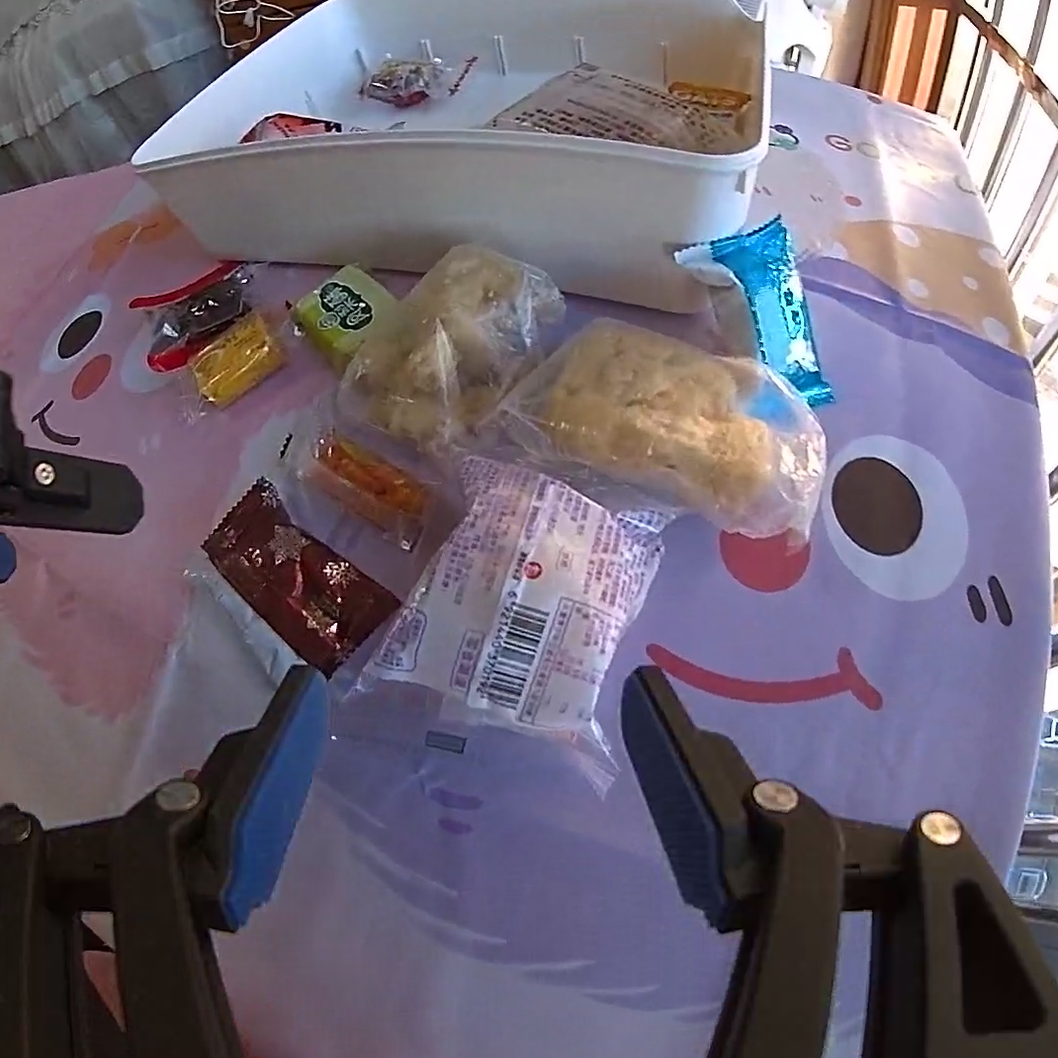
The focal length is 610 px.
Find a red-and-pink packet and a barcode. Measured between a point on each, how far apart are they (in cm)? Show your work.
Red-and-pink packet: at (290, 128), depth ≈ 26.4 cm
Barcode: at (516, 656), depth ≈ 15.9 cm
Gap in the image plane ≈ 26.9 cm
Depth gap = 26.4 - 15.9 = 10.5 cm
Distance = sqrt(gap in the image plane^2 + depth gap^2) = sqrt(26.9^2 + 10.5^2) = 28.9 cm
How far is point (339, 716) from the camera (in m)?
0.196
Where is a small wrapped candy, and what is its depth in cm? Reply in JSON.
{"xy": [398, 81], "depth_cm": 33.7}
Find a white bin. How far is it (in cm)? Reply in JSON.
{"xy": [433, 210], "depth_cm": 22.5}
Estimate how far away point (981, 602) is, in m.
0.163
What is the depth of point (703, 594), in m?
0.189
